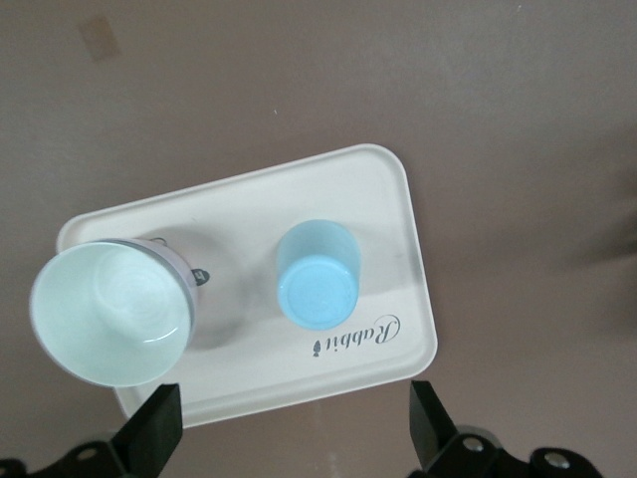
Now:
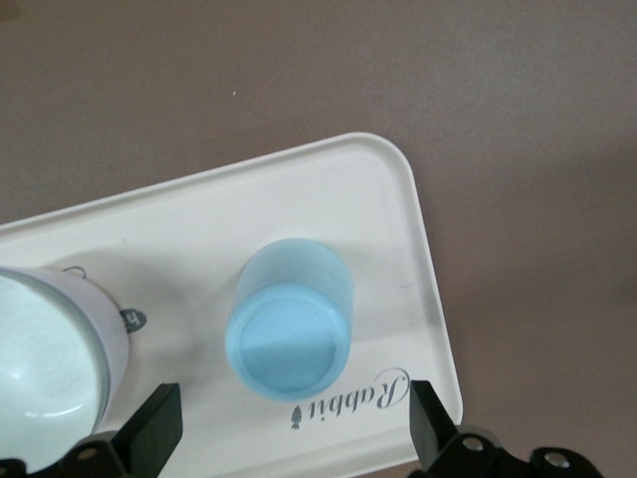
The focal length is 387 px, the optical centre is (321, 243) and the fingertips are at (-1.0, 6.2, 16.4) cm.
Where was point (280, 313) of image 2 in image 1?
[314, 274]
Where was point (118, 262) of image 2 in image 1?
[190, 235]
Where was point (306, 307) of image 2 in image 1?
[330, 270]
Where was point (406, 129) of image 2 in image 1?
[402, 140]
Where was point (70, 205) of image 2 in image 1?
[154, 194]
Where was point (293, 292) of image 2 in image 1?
[321, 260]
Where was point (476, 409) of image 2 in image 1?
[448, 347]
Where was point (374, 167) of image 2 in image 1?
[378, 168]
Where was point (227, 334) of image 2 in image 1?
[278, 288]
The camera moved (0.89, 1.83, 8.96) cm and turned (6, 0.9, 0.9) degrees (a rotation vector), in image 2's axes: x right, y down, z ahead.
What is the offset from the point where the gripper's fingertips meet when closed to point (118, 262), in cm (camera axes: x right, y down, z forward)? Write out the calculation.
Same point in image 1: (190, 235)
Lens distortion: small
Corrected for the turn = (190, 235) rotated by (-6, -0.9, -0.9) degrees = (183, 278)
Disparity in x = 183 - 118 = 65 px
Pixels from centre = 183 - 321 = -138 px
Depth = (focal length * move right - pixels from centre * move ahead) / disparity = (387 * 0.89 - (-138) * 8.96) / 65 = (344.43 - (-1236.48)) / 65 = 1580.91 / 65 = 24.3 cm
Right of the camera = (x - centre x) * depth / focal length = (118 - 321) * 24.3 / 387 = -12.7 cm
Down from the camera = (y - centre y) * depth / focal length = (262 - 243) * 24.3 / 387 = 1.2 cm
From the fingertips = (right, down, depth) - fingertips = (-12.7, 1.2, 24.3) - (-1.0, 6.2, 16.4) = (-11.7, -5.0, 7.9) cm
Between the fingers? no
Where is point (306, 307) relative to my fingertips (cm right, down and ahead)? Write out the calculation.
Same point in image 1: (330, 270)
Lens distortion: small
Corrected for the turn = (330, 270) rotated by (-6, -0.9, -0.9) degrees = (325, 311)
Disparity in x = 325 - 306 = 19 px
Pixels from centre = 325 - 321 = 4 px
Depth = (focal length * move right - pixels from centre * move ahead) / disparity = (387 * 0.89 - 4 * 8.96) / 19 = (344.43 - 35.84) / 19 = 308.59 / 19 = 16.2 cm
Right of the camera = (x - centre x) * depth / focal length = (306 - 321) * 16.2 / 387 = -0.6 cm
Down from the camera = (y - centre y) * depth / focal length = (307 - 243) * 16.2 / 387 = 2.7 cm
From the fingertips = (right, down, depth) - fingertips = (-0.6, 2.7, 16.2) - (-1.0, 6.2, 16.4) = (0.4, -3.5, -0.2) cm
Between the fingers? no
